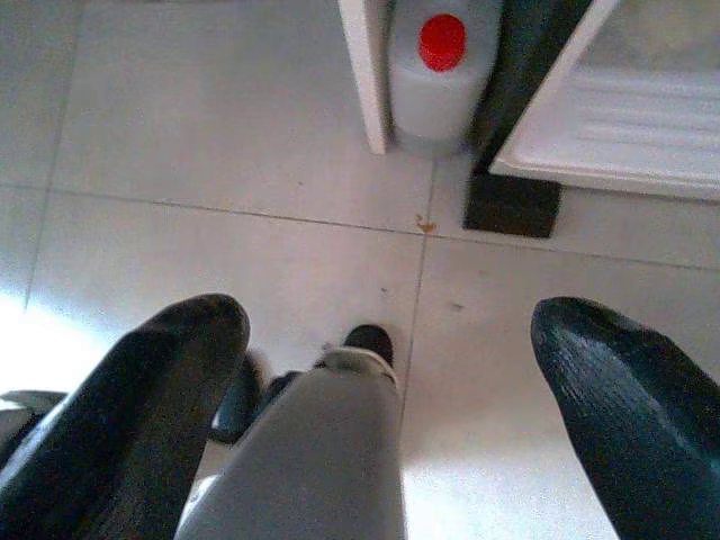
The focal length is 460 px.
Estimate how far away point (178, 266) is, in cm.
64.9
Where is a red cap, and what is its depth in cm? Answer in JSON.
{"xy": [442, 66], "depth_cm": 41.5}
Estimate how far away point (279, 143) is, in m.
0.646
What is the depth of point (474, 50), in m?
0.408
